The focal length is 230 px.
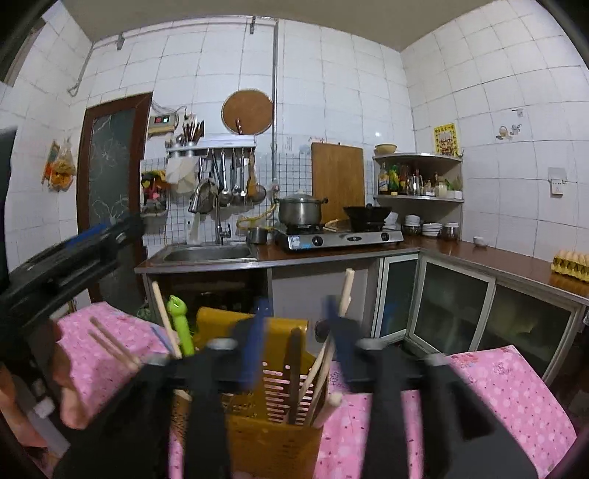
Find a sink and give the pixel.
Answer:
[210,254]

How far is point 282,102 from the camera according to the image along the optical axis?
1410 millimetres

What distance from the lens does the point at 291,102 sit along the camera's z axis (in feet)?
4.69

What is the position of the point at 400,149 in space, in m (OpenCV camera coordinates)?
(0.929, -0.820, 1.740)

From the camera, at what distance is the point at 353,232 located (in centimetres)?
116.7

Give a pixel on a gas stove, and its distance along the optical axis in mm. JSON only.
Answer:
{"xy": [342, 235], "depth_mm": 1139}

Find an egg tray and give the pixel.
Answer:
(570, 261)

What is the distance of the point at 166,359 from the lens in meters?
0.07

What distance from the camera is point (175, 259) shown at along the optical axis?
1.01 m

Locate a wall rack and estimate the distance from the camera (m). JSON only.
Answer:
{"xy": [211, 143], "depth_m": 1.269}

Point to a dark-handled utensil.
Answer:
[294, 368]

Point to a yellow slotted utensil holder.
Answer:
(279,412)

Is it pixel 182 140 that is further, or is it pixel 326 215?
pixel 326 215

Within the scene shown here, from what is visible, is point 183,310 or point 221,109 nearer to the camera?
point 183,310

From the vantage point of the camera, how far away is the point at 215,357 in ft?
0.25

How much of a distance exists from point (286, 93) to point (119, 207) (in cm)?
145.5

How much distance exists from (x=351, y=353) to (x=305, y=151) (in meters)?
1.60

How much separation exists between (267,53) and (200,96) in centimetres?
63.6

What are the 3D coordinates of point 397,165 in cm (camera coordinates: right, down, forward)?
(79.9, -59.9, 157.5)

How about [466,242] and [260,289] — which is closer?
[260,289]

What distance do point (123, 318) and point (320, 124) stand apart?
1.65 metres

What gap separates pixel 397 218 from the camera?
173.8cm

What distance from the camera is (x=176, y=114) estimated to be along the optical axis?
120.4cm
